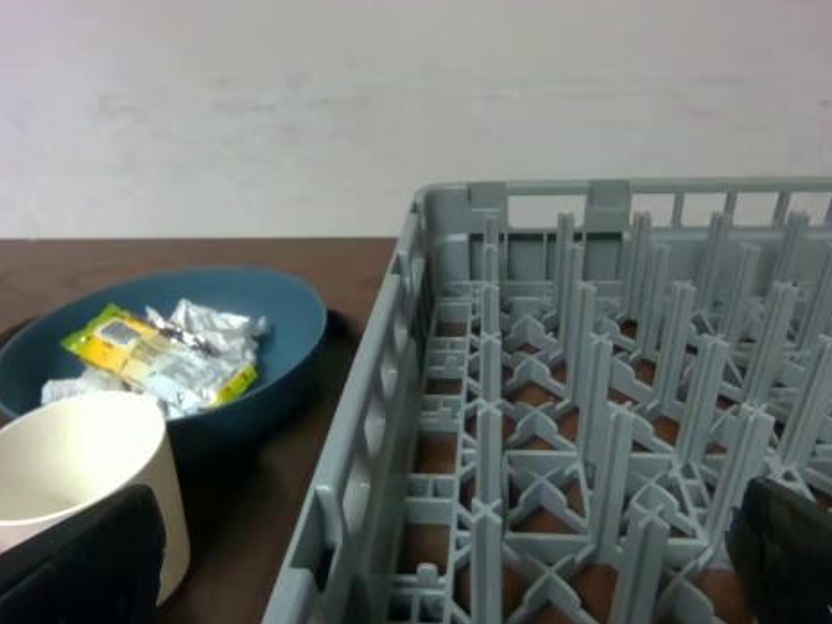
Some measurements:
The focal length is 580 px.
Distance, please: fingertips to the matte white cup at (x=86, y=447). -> 23.4 centimeters
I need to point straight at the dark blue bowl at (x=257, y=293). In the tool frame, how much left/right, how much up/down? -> 13.6 centimeters to the left and 9.0 centimeters down
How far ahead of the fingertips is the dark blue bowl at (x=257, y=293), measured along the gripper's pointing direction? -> 33.0 centimeters
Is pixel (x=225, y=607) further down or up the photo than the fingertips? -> down
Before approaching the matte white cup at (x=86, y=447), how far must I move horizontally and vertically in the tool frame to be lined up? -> 16.1 centimeters to the left and 9.1 centimeters down
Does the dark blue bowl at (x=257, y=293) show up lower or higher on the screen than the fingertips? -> higher
